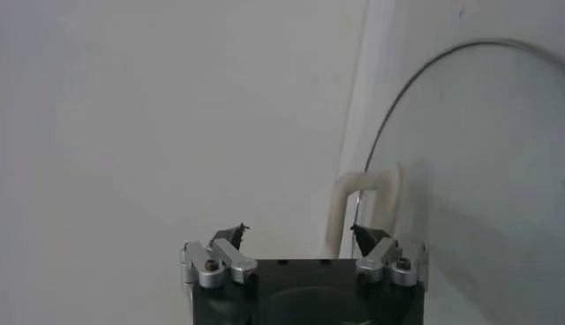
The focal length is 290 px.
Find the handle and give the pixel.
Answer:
(365, 185)

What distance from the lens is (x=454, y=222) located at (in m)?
0.191

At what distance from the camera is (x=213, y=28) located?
0.466 metres

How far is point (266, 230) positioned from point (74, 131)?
1.207ft

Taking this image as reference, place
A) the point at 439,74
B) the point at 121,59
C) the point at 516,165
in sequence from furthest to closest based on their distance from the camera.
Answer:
1. the point at 121,59
2. the point at 439,74
3. the point at 516,165

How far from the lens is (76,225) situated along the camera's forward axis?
510 millimetres

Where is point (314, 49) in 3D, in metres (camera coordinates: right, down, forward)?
(0.051, -0.191, 0.482)

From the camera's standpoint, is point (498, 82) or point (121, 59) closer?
point (498, 82)

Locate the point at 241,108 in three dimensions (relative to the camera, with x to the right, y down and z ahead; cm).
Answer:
(-7.2, -9.4, 49.2)

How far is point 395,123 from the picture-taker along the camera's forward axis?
305mm

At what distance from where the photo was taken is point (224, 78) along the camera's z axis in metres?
0.482

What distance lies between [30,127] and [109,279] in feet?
0.969

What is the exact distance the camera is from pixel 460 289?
0.176 metres

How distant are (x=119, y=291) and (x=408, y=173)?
0.553 metres

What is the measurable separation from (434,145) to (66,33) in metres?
0.549

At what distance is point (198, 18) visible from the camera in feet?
1.515

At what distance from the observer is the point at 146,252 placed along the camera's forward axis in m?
0.527
